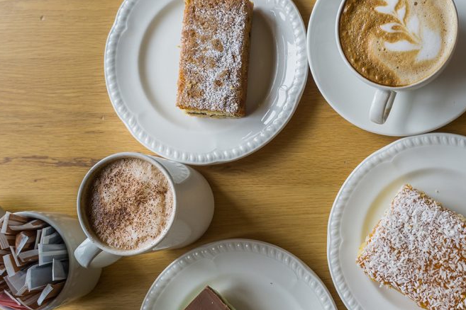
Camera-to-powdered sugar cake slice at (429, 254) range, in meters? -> The powdered sugar cake slice at (429, 254) sits 0.606 m from the camera.
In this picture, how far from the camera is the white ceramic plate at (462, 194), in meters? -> The white ceramic plate at (462, 194) sits 0.621 m from the camera.
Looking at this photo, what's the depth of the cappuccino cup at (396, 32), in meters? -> The cappuccino cup at (396, 32) is at a depth of 0.584 m.
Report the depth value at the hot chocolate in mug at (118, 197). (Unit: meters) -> The distance between the camera and the hot chocolate in mug at (118, 197) comes out to 0.607 m.
